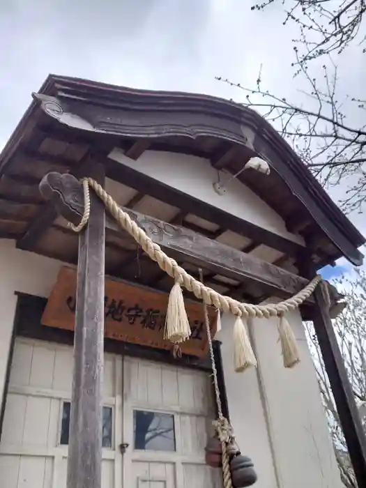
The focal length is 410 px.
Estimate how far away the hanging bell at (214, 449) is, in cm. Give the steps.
Opposite edges: (213, 435), (214, 467)
True span ≈ 23.5 cm
Apparent span = √((214 − 213)² + (467 − 435)²) = 32 px
Distance = focal length × true span / apparent span = 410 × 23.5 / 32 = 301.1 cm
